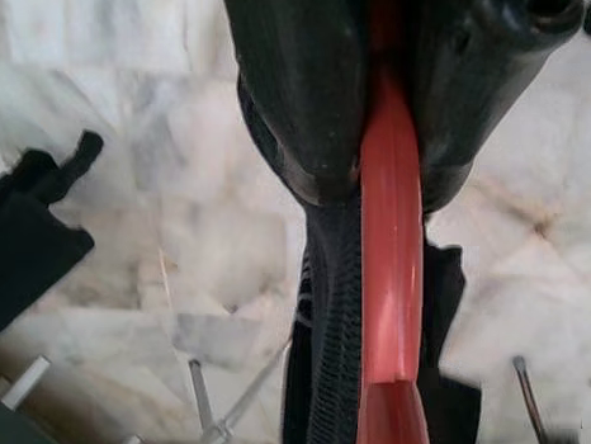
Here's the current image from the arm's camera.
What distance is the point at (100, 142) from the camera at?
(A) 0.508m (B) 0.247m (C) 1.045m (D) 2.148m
(C)

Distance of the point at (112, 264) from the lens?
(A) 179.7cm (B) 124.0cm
(B)

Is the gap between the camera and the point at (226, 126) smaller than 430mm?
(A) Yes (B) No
(B)

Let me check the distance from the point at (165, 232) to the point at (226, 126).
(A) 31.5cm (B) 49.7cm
(A)

